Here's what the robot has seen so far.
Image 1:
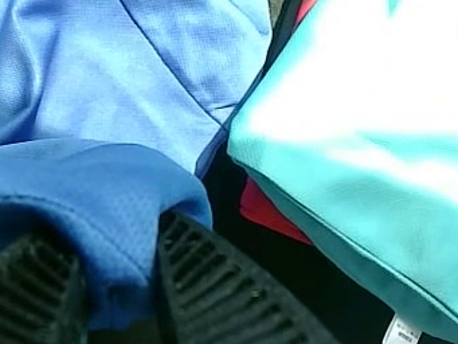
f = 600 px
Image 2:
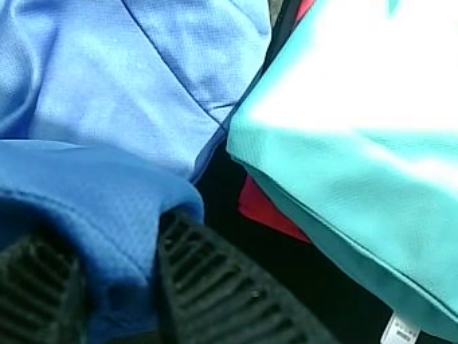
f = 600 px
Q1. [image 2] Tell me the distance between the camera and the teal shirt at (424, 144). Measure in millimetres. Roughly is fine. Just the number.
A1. 253

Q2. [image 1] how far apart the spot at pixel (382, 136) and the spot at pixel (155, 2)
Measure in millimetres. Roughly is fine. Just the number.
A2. 120

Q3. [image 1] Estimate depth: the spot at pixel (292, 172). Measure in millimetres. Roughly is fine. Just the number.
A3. 243

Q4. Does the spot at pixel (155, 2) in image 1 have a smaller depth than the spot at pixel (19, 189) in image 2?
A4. no

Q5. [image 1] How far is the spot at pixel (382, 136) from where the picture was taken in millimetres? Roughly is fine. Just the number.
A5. 250

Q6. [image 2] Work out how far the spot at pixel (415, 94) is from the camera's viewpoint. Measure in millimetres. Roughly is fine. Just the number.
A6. 256

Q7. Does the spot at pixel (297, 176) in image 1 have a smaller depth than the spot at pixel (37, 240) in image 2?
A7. no

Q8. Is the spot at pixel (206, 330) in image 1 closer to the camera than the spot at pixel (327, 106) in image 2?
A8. yes

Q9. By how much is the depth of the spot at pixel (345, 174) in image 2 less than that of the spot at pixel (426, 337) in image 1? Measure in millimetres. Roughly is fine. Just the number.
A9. 93

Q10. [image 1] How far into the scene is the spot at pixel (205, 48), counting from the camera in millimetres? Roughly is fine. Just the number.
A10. 292

